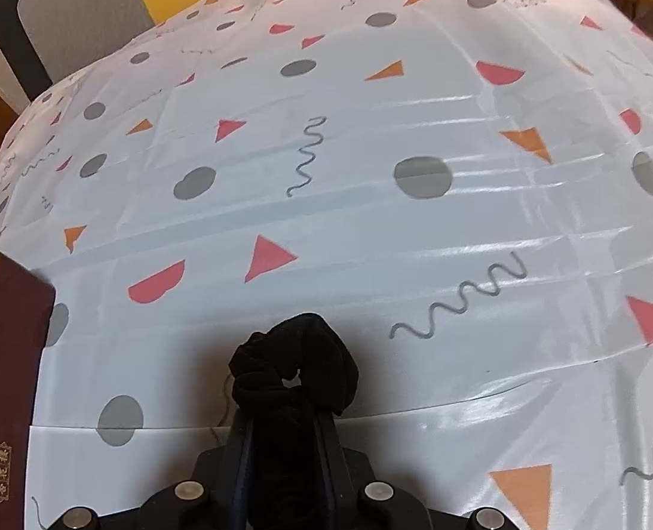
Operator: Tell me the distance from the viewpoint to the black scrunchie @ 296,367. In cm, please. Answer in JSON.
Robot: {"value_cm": 11.7}
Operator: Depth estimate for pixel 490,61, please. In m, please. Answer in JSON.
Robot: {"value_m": 0.222}
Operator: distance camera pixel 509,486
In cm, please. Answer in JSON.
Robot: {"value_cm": 10.2}
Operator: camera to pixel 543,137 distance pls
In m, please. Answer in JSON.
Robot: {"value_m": 0.182}
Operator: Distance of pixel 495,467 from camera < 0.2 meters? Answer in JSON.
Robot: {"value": true}
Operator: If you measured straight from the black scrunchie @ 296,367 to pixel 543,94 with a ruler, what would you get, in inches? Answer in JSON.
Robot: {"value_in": 9.0}
